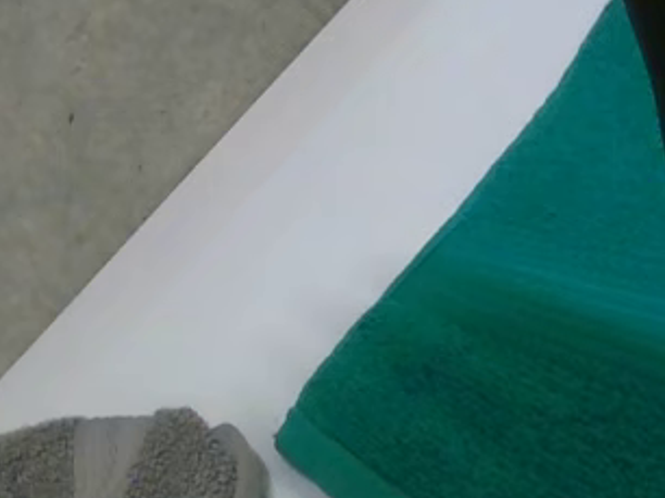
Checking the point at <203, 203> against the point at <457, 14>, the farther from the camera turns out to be the point at <203, 203>.
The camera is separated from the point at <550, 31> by 38.7 cm.
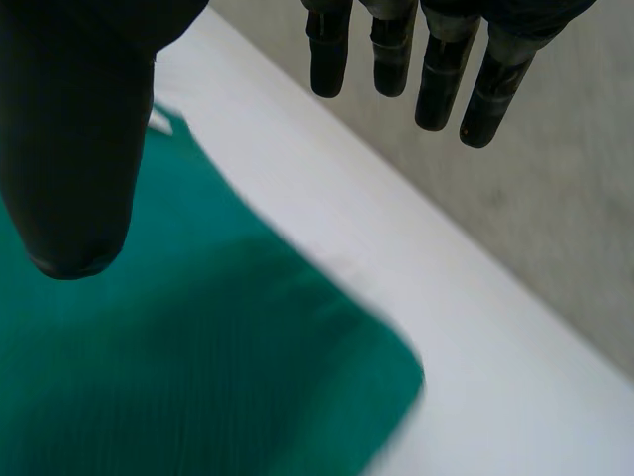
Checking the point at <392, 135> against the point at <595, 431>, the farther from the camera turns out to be the point at <392, 135>.
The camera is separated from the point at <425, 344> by 31.8 cm.
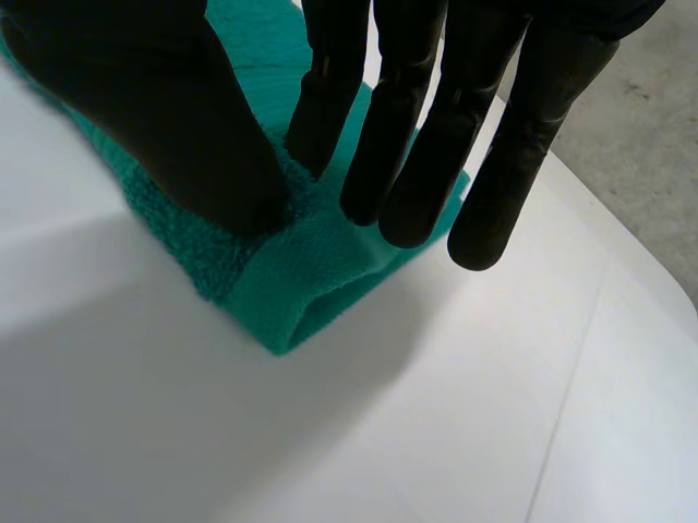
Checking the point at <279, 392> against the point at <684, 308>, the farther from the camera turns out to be the point at <684, 308>.
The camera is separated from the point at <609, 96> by 50.9 cm.
